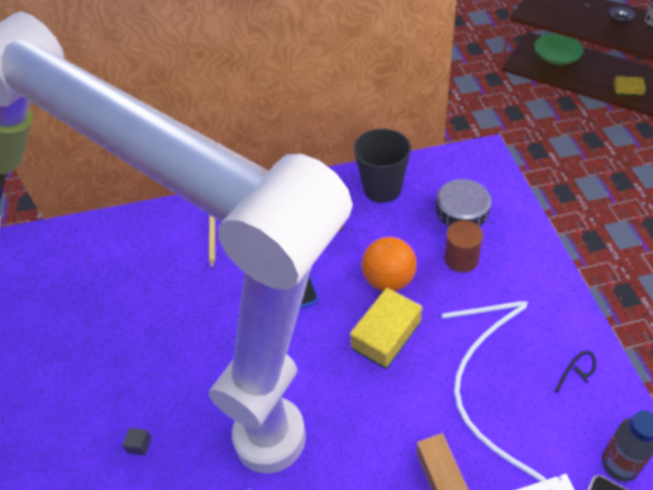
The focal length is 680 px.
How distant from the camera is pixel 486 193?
1.035 m

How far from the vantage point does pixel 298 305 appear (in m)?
0.554

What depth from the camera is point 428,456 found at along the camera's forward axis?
0.781 m

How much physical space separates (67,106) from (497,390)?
0.598 m

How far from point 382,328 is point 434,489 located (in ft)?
0.689

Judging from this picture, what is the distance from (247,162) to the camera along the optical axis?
48.9 centimetres

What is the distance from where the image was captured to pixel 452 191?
104.1 cm

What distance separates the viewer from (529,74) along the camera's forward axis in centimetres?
246.4

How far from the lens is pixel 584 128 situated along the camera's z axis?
89.71 inches

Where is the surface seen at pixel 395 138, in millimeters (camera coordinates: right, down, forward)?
(109, -168, 1060)

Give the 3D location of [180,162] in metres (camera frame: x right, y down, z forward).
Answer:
(-0.105, -0.060, 0.502)

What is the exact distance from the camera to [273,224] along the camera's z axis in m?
0.431

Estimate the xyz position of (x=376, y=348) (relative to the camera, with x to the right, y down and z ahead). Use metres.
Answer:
(0.064, 0.132, 0.870)

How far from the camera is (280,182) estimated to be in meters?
0.451
